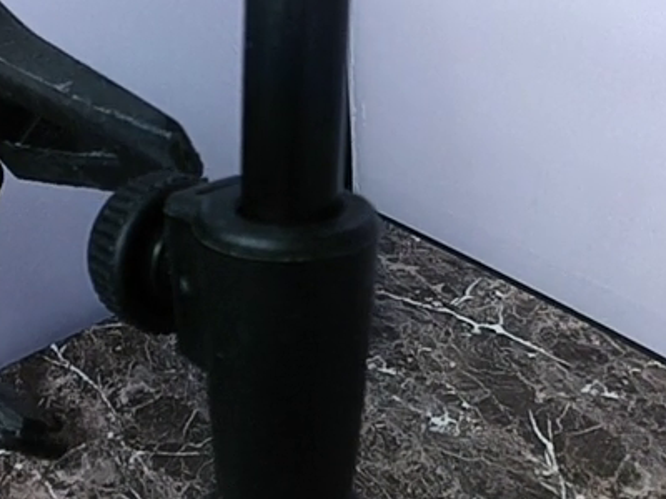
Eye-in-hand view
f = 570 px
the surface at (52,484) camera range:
18.9 in
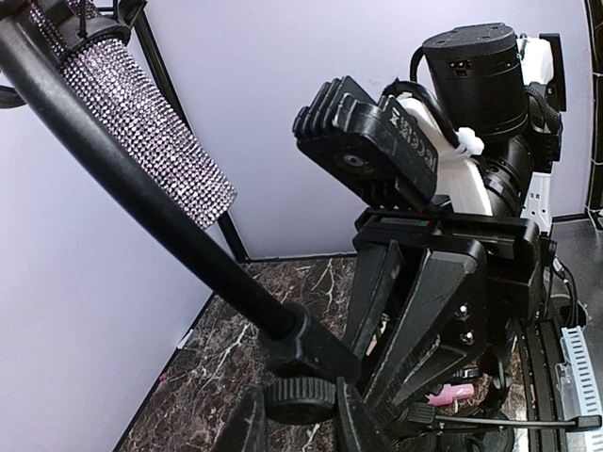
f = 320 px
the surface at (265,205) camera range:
35.3 in
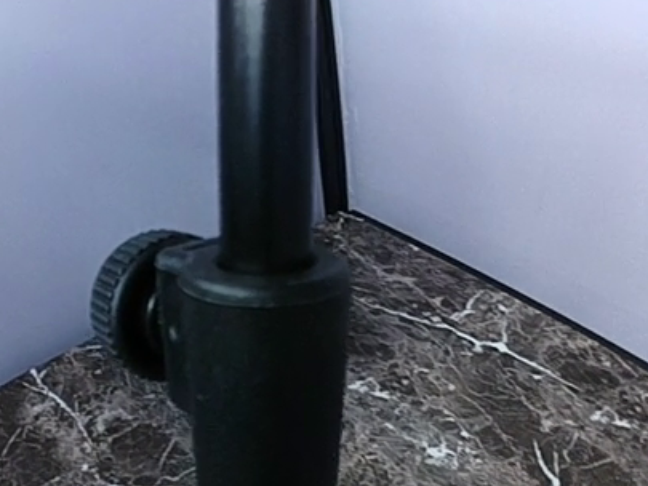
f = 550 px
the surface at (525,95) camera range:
22.2 in
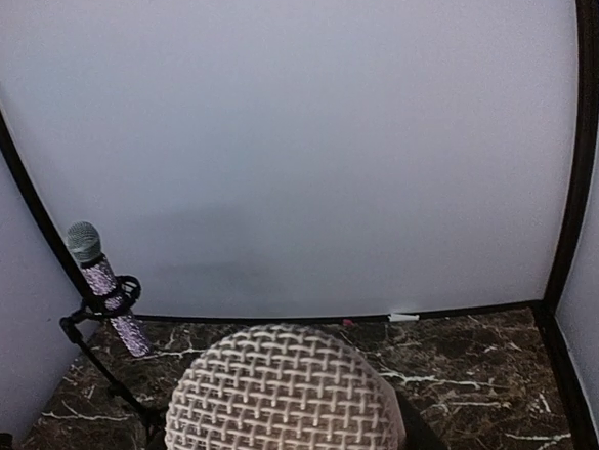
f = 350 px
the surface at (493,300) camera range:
26.1 in
